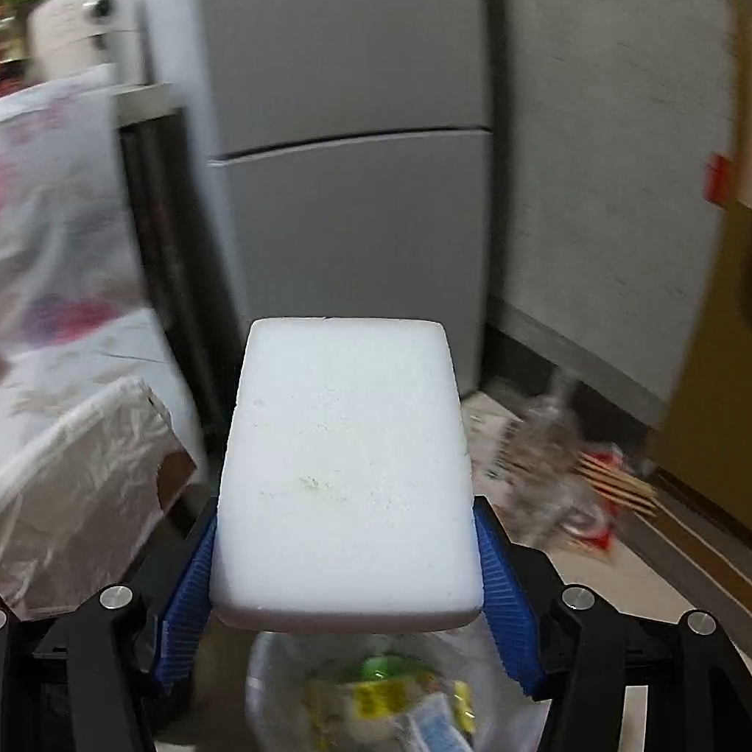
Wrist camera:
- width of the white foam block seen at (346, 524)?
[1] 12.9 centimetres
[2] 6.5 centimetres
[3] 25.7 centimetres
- [2] 6.5 centimetres
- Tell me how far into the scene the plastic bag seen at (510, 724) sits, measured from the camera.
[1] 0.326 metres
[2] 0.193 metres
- [1] 0.326 metres
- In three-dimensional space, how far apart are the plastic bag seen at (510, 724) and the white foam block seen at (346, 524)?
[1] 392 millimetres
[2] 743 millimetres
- [1] 392 millimetres
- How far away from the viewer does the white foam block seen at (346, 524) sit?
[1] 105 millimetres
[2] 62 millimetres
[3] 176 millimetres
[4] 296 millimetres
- [1] 105 millimetres
